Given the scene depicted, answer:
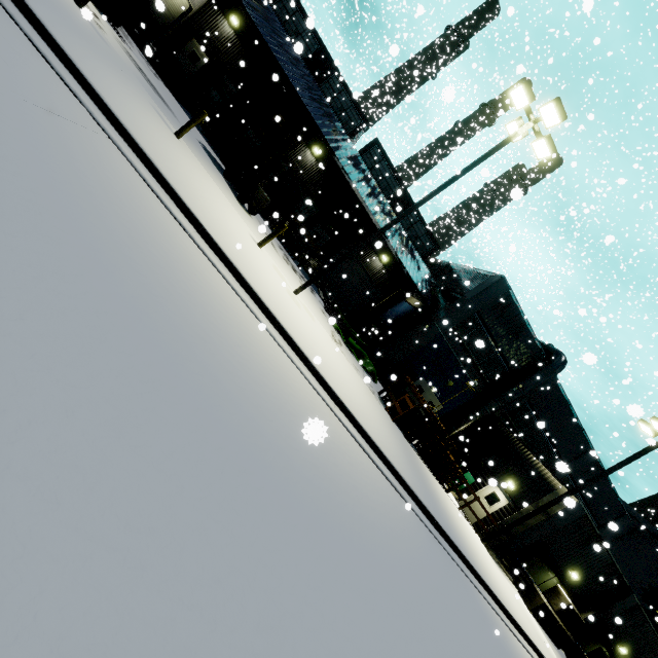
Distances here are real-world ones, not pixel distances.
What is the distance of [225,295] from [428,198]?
827 centimetres

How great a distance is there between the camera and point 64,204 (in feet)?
11.5

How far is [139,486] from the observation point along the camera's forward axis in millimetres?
2299

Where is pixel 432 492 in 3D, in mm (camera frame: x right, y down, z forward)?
(3766, 5977, 11992)

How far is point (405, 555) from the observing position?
623 centimetres

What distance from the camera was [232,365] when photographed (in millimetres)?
4680

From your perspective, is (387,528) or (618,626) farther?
(618,626)

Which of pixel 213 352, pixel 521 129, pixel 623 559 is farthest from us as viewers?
pixel 623 559

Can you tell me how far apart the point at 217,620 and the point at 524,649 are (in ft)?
47.1

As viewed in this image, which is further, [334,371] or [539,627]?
[539,627]

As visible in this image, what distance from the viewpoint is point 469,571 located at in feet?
33.7

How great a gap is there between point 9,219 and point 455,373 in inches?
905

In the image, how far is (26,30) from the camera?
211 inches

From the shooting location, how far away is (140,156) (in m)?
6.32

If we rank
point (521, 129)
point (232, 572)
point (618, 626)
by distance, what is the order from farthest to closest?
point (618, 626) → point (521, 129) → point (232, 572)

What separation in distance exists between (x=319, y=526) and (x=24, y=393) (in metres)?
3.40

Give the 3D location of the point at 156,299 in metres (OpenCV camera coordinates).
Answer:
(-2.07, -0.35, 3.95)

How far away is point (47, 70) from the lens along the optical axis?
5305 mm

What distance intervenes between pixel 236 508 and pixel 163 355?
168 cm

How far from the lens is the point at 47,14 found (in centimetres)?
617

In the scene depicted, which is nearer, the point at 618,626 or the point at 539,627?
the point at 539,627

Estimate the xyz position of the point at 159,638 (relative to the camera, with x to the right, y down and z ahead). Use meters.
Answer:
(-0.95, 1.74, 1.85)

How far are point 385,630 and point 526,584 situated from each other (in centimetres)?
1926
